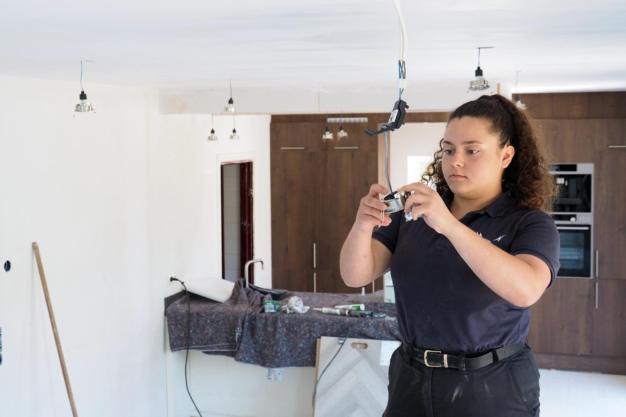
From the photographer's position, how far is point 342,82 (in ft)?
12.3

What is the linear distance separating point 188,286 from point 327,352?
1.20 meters

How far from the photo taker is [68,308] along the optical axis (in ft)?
11.0

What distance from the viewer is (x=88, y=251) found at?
11.4 ft

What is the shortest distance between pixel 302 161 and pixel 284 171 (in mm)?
222

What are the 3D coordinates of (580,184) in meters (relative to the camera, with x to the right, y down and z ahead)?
(2.16, -0.19, 5.04)

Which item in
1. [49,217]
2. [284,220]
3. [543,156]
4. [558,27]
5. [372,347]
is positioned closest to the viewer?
[543,156]

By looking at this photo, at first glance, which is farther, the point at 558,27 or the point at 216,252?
the point at 216,252

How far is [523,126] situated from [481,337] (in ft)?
1.58

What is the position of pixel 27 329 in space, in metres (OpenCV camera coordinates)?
(-1.39, 0.59, 3.05)

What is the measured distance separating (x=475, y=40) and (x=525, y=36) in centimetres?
16

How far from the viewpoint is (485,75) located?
3457 mm

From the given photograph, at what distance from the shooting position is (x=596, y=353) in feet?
17.1

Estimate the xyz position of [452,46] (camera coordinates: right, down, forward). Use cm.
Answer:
(52, -60, 232)

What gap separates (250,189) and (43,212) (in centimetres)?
309

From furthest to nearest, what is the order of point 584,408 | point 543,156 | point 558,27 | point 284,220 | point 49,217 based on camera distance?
1. point 284,220
2. point 584,408
3. point 49,217
4. point 558,27
5. point 543,156

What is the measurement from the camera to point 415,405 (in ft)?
4.33

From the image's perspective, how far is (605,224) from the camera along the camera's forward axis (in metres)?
5.02

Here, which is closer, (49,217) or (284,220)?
(49,217)

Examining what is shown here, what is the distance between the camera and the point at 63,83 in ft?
10.6

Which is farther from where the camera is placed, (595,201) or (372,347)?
(595,201)

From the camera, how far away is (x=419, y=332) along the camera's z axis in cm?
132

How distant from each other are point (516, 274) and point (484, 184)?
260mm
